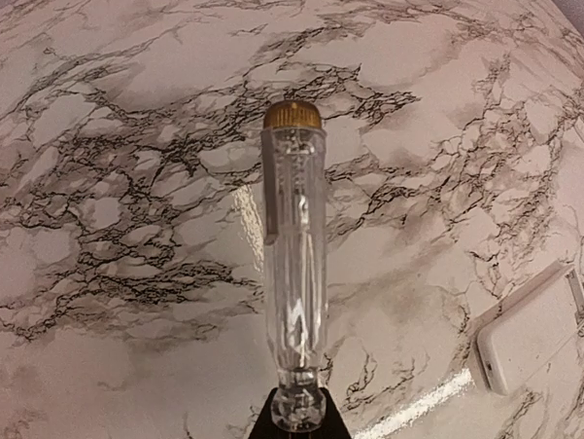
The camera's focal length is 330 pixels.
Q1. Tell me which of the point at column 413, row 341 and the point at column 150, row 70 is more distant from the lens.
A1. the point at column 150, row 70

Q2. Work out how far the point at column 336, row 176 is from the camera's viewpoint.
A2. 21.7 centimeters

Q3. Compute the depth of the point at column 212, row 243 in camera coordinates.
A3. 19.2 centimeters

Q4. What's the distance from my viewpoint to the point at column 537, row 340?
A4. 18.1 centimeters

Q5. Find the depth of the point at column 368, row 360.
A5. 18.2 centimeters

Q6. Checking: how far is the point at column 150, row 70 from the point at column 537, row 340?
A6. 35.9 centimeters

Q7. Is the camera more than 38 centimeters away from the point at column 333, row 347? (Y/N)
A7. N

